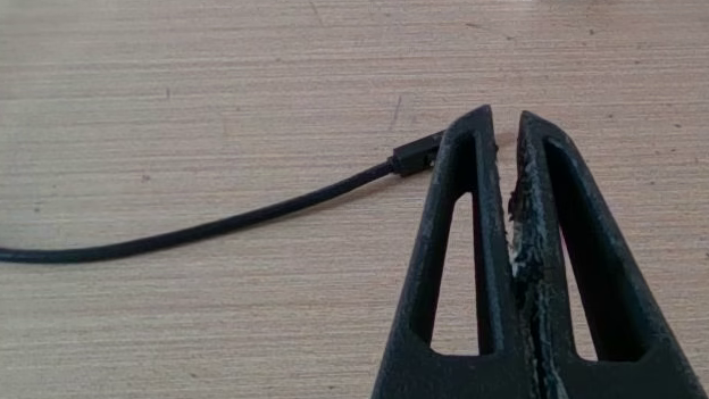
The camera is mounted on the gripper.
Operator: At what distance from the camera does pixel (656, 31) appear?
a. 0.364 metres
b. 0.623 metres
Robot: a
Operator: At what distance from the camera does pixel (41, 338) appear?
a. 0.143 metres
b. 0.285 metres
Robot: b
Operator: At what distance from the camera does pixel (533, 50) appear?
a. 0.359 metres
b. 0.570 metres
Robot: a
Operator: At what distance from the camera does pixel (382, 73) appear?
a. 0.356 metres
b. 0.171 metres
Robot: a
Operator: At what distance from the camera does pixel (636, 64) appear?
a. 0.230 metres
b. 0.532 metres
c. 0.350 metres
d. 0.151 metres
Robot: c
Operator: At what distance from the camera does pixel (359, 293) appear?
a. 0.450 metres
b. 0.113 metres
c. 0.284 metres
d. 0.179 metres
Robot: c
